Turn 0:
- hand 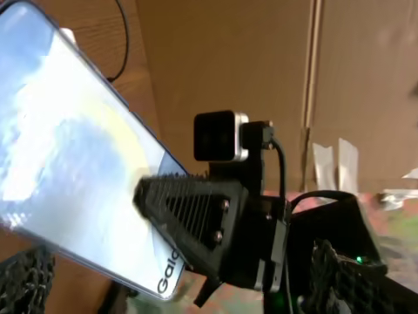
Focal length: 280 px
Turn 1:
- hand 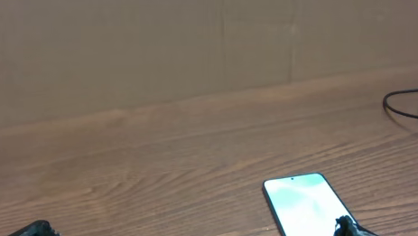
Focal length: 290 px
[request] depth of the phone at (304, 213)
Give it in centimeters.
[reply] 31.0 centimeters
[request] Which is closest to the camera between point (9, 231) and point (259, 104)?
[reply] Point (9, 231)
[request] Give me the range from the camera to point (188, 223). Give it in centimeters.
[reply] 31.9 centimeters
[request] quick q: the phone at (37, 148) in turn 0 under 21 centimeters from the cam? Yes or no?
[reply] Yes
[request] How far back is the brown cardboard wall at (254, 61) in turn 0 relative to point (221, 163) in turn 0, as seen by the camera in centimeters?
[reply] 51.2 centimeters
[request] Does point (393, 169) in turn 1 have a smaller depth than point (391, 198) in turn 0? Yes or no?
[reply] Yes
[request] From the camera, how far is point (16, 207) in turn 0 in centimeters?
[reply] 10.0 centimeters
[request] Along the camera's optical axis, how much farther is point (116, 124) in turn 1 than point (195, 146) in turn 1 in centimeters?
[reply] 9.2 centimeters
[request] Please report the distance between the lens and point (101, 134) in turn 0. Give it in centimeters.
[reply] 13.1 centimeters
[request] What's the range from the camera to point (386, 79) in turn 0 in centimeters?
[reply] 72.7 centimeters
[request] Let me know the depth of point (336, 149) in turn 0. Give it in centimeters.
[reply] 83.4 centimeters
